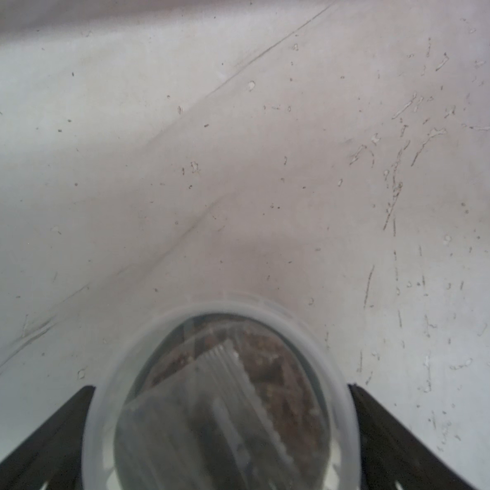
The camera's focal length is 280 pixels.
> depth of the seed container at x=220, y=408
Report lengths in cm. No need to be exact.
7 centimeters
